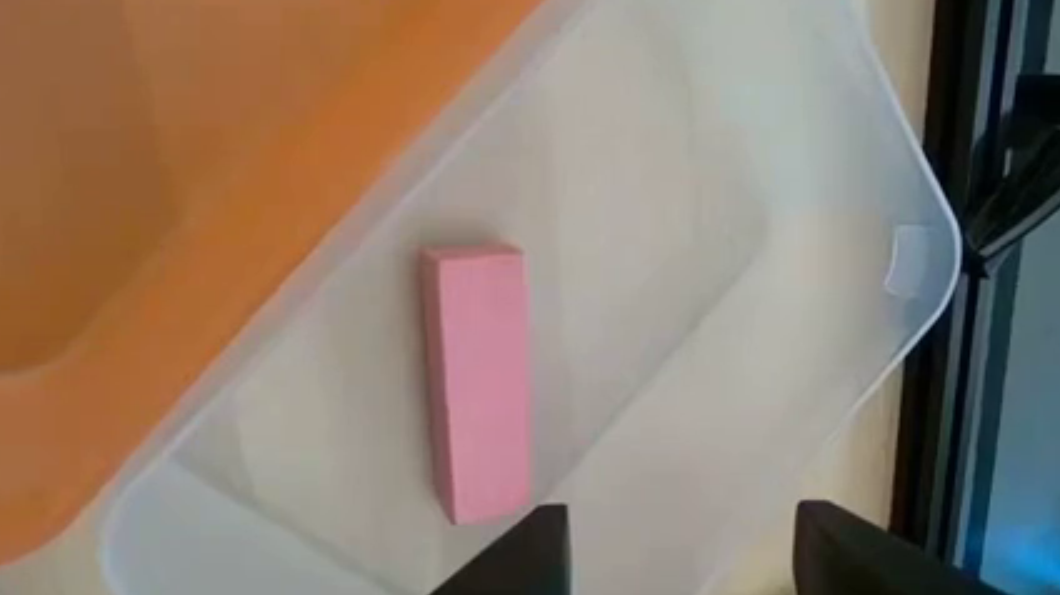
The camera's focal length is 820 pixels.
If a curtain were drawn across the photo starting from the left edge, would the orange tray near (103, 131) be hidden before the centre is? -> yes
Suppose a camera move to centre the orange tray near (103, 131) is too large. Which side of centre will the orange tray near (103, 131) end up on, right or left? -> right
